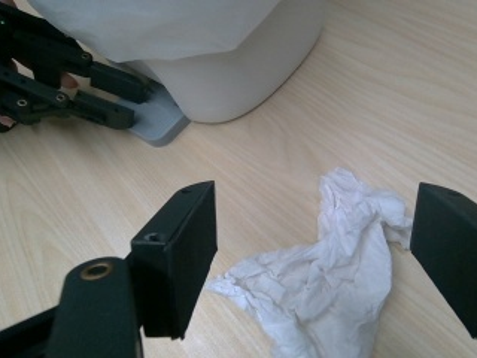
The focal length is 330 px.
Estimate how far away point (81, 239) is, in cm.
23.4
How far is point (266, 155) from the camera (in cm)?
24.8
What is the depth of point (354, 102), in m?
0.262
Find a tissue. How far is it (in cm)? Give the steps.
Position in the image: (333, 261)
Edges: (268, 337), (406, 212)
Size in the image = sqrt((406 - 268)**2 + (337 - 212)**2) = 186 px
Real size ~ 10.8 cm
Depth = focal length * real size / size in the image = 330 * 10.8 / 186 = 19.2 cm
